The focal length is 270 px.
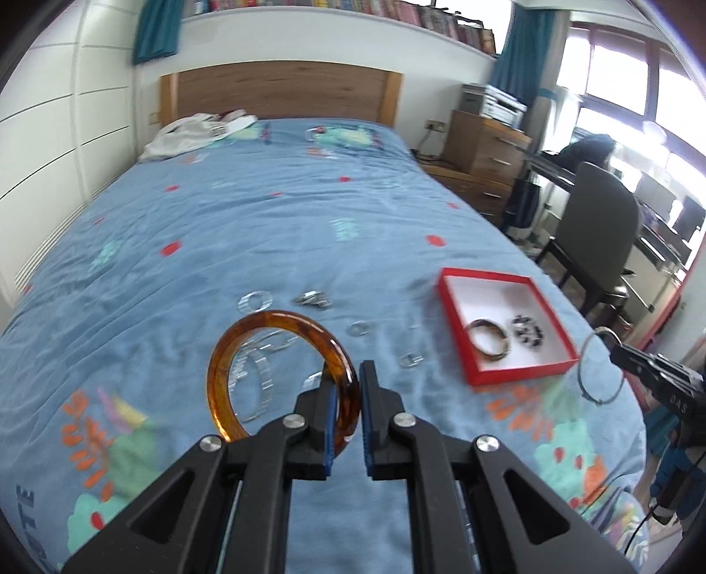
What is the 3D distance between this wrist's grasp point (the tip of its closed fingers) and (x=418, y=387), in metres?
0.198

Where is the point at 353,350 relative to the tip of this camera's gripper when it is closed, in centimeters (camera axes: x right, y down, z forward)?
(0.6, 3.1, 19.6)

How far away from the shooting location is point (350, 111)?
144.3cm

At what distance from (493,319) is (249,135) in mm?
1301

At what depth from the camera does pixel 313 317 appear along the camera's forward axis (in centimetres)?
35.9

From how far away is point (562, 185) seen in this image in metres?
1.038

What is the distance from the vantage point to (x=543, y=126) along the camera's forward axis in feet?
4.248

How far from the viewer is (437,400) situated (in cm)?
28.5

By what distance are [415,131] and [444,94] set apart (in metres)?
0.390

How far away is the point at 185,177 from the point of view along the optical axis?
0.728m

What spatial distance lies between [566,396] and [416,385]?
10.25 inches

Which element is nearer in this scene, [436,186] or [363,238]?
[363,238]

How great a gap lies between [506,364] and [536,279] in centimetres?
32.3

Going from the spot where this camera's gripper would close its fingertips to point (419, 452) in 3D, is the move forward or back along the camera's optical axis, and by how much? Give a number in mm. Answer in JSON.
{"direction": "back", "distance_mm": 70}

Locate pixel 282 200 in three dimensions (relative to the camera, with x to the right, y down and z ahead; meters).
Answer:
(-0.162, -0.235, 0.617)

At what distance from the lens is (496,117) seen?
135.2 cm

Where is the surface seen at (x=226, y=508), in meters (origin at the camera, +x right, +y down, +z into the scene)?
(-0.032, 0.056, 0.049)

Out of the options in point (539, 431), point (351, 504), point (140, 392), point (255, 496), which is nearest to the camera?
point (255, 496)

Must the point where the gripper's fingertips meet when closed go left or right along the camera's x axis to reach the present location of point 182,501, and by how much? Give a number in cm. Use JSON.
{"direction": "left", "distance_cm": 4.2}

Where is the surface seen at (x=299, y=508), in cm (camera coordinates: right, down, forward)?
(-4.6, 19.5, 19.0)

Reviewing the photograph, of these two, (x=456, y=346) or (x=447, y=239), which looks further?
(x=447, y=239)

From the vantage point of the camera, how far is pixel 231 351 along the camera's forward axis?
0.393ft

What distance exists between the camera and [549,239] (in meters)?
1.015

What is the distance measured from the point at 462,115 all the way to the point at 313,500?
83.64 inches

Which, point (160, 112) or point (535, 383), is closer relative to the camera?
point (535, 383)

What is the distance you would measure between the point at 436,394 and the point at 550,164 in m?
1.481

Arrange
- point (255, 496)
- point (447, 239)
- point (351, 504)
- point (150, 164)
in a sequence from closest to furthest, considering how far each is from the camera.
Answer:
1. point (255, 496)
2. point (351, 504)
3. point (447, 239)
4. point (150, 164)
